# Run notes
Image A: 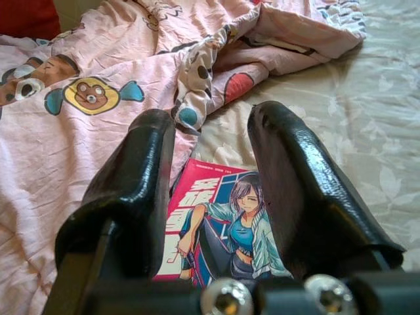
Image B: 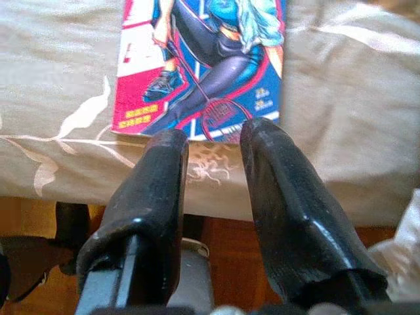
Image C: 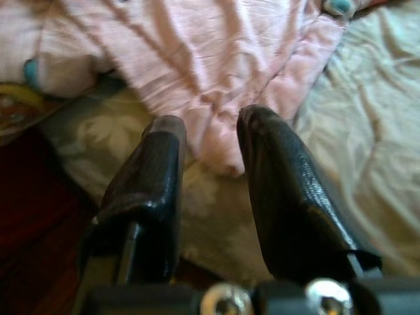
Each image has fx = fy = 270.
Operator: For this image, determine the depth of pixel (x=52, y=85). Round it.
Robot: Approximately 29 cm.
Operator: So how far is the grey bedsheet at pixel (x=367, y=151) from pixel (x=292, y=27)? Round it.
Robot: Approximately 19 cm.
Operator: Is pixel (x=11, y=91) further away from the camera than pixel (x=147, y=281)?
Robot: Yep.
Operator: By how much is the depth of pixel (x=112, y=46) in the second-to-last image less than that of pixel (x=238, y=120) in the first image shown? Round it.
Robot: 17 cm.
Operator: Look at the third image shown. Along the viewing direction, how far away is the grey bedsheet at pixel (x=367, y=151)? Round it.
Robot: Approximately 25 cm.
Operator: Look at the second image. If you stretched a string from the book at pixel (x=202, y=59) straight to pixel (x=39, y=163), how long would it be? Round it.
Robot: Approximately 19 cm.
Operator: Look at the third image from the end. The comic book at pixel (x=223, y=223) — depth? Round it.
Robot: Approximately 29 cm.
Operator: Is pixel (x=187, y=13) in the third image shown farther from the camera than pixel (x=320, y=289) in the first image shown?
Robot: Yep.
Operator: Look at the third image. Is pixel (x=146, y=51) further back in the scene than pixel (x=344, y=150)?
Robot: Yep.
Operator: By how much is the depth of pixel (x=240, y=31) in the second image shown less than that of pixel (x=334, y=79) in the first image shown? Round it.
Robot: 24 cm.
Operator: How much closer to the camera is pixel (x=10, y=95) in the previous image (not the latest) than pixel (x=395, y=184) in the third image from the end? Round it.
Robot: 8 cm.
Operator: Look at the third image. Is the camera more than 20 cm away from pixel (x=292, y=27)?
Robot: Yep.
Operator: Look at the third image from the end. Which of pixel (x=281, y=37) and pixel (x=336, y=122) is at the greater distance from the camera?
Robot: Pixel (x=281, y=37).
